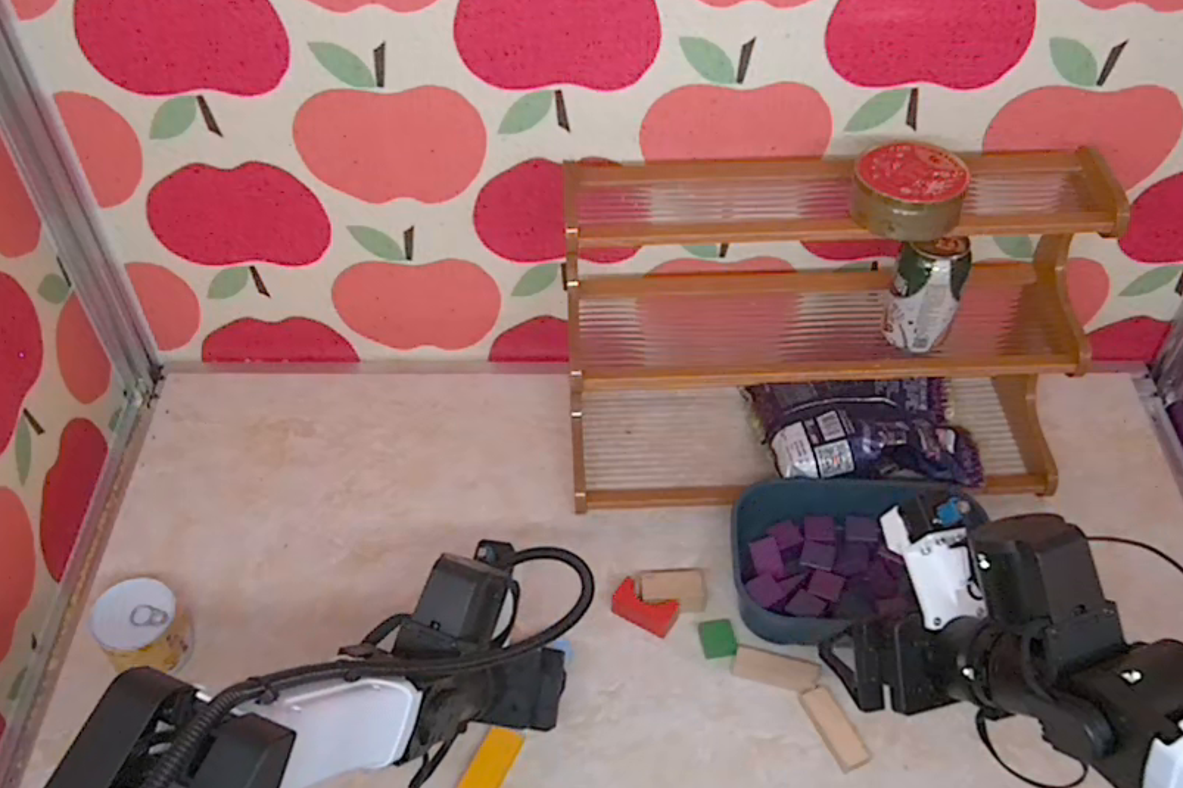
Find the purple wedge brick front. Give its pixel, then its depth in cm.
(766, 561), 104.0 cm
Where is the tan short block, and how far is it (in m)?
(690, 586), 1.028 m
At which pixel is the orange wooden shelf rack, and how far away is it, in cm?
(734, 320), 121.8 cm
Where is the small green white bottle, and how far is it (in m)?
(921, 310), 0.984 m
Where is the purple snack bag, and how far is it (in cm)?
(819, 427), 108.3 cm
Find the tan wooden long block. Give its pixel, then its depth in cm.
(834, 726), 94.8 cm
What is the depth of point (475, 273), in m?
1.172
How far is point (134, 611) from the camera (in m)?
0.961
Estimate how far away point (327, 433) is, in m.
1.173
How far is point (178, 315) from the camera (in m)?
1.222
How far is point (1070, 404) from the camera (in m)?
1.203
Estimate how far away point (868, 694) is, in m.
0.748
